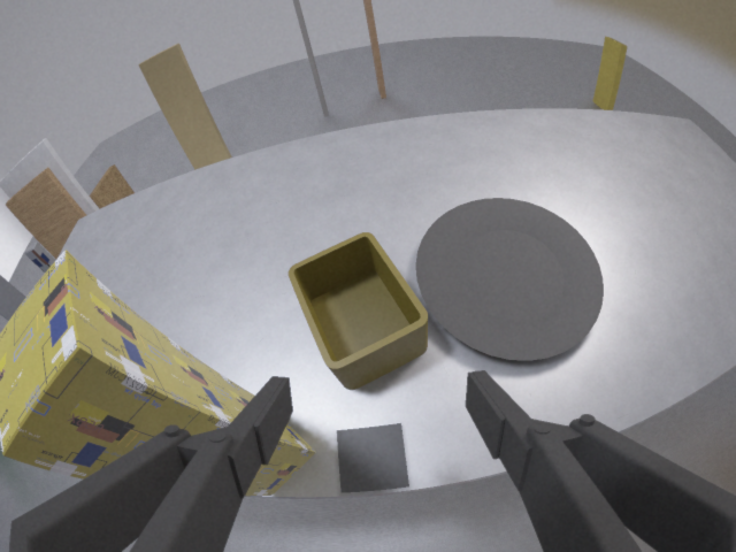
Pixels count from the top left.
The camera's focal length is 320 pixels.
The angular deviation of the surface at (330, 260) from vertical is 0°.
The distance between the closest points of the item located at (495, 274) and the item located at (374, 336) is 17 mm.
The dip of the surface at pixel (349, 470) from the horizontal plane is 0°.
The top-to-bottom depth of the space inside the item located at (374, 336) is 61 mm.
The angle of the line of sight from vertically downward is 36°.
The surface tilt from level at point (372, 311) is 0°.
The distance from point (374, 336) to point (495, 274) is 156 mm.
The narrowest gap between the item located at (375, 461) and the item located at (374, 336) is 40 mm.
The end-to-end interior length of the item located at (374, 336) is 112 mm.
